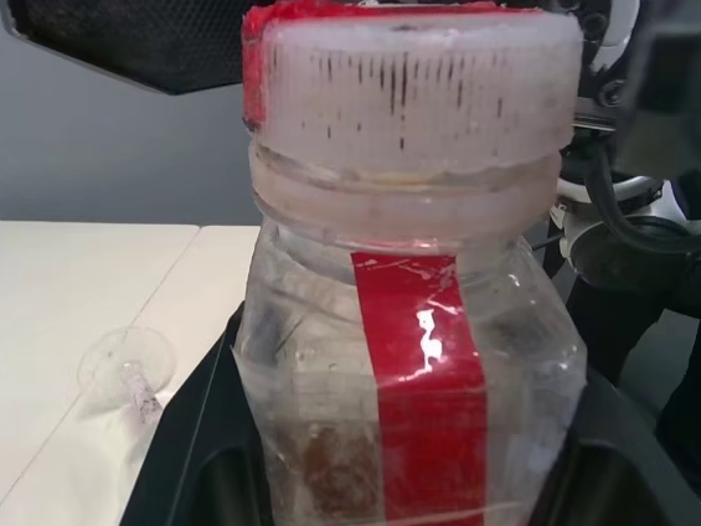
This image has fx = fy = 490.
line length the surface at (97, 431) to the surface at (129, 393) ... 0.035 m
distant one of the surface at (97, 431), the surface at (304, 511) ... the surface at (97, 431)
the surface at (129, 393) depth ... 0.372 m
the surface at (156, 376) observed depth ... 0.387 m
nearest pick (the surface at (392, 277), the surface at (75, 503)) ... the surface at (392, 277)
